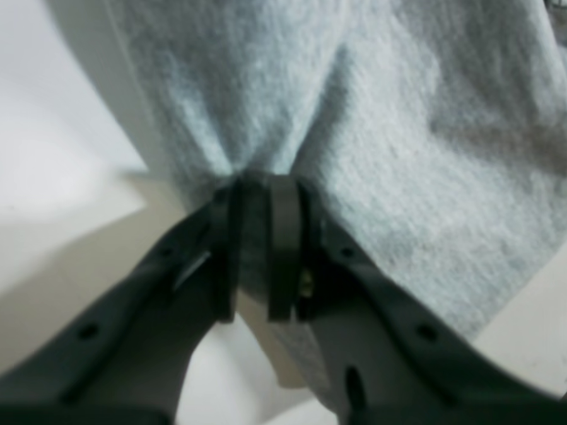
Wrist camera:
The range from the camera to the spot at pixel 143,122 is 10.4 centimeters.
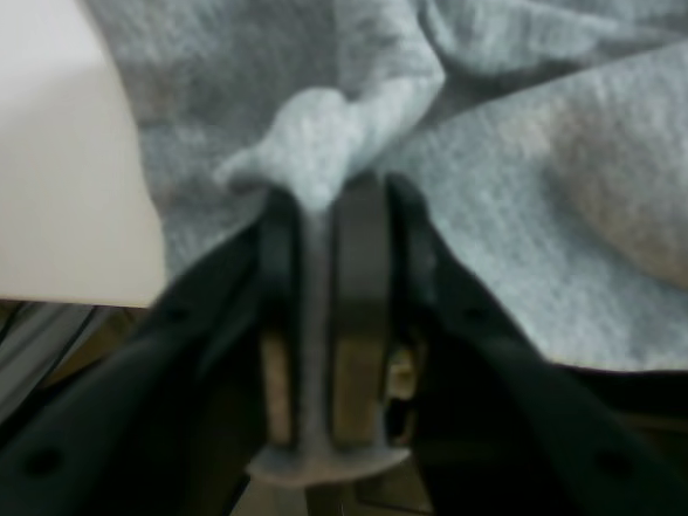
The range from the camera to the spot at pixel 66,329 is 53.3 centimeters.
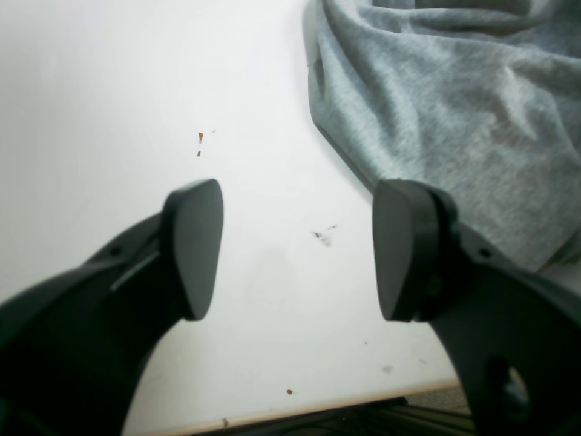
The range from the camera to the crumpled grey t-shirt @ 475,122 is 22.1 centimeters.
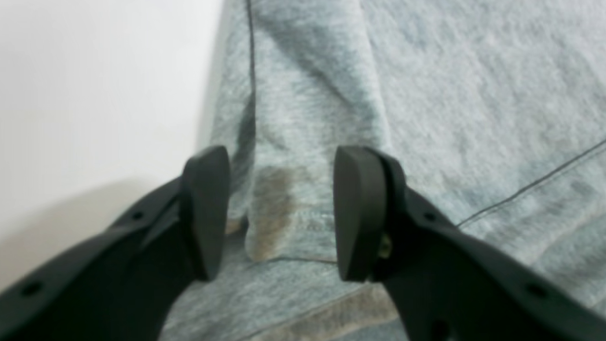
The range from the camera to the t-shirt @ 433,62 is 15.2 centimeters.
